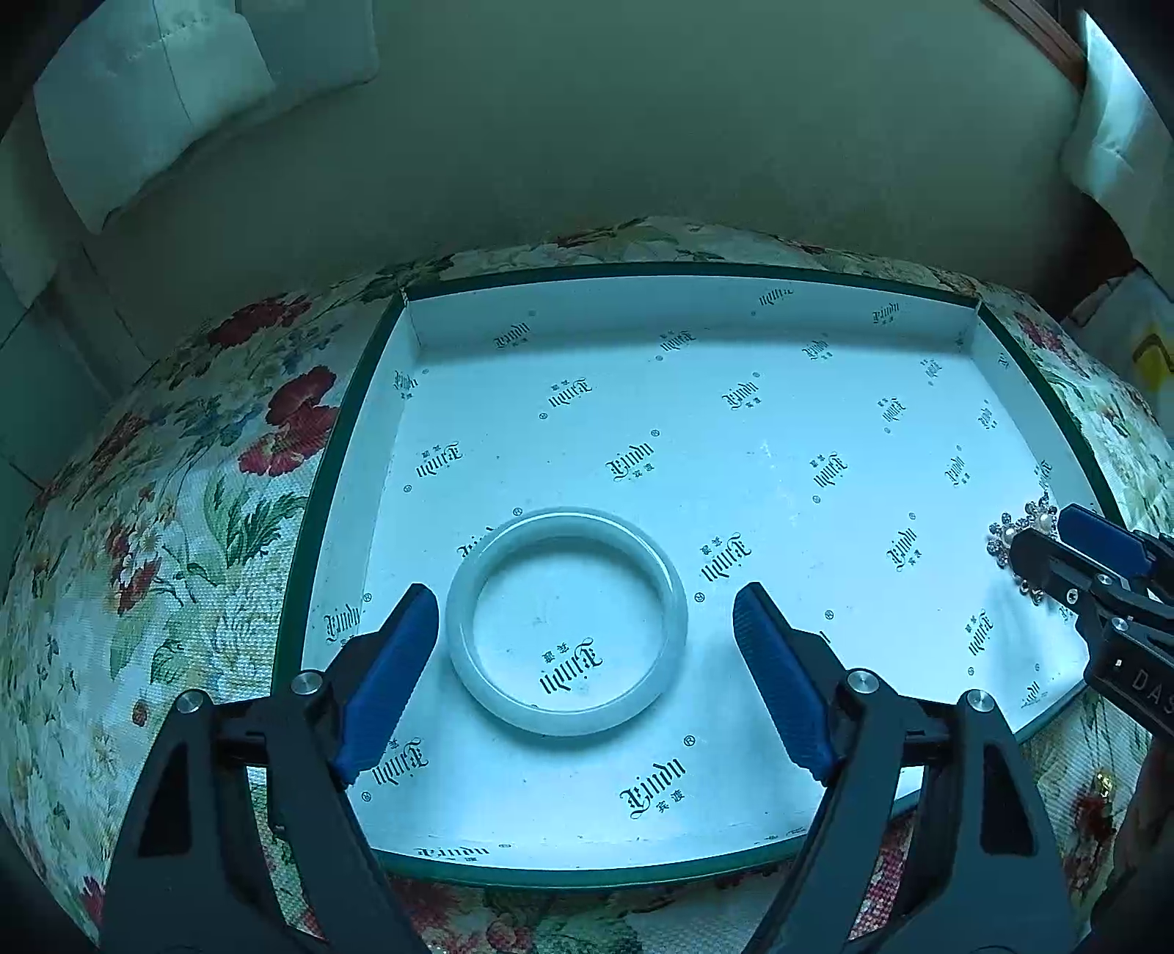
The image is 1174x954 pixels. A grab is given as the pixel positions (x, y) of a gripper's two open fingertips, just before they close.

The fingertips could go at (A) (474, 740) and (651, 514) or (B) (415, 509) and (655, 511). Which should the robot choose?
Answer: A

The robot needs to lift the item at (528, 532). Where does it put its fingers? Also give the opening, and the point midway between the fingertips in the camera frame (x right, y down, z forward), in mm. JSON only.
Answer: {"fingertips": [[423, 656], [707, 576]], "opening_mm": 90, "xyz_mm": [-6, 43, 128]}

